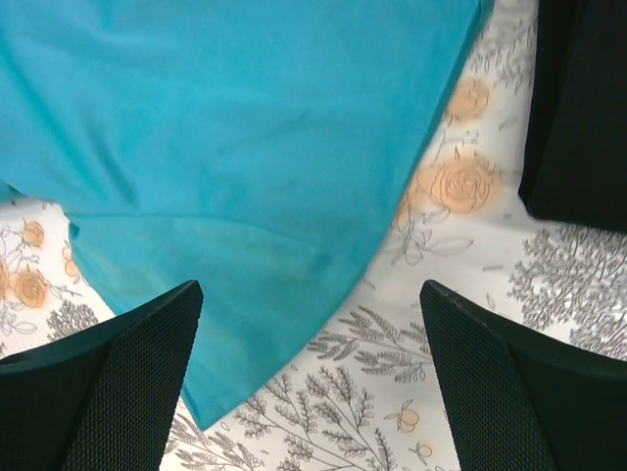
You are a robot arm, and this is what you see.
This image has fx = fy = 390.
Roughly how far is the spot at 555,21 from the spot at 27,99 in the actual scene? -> 262 millimeters
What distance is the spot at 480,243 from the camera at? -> 187 millimeters
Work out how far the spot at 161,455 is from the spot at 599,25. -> 182 millimeters
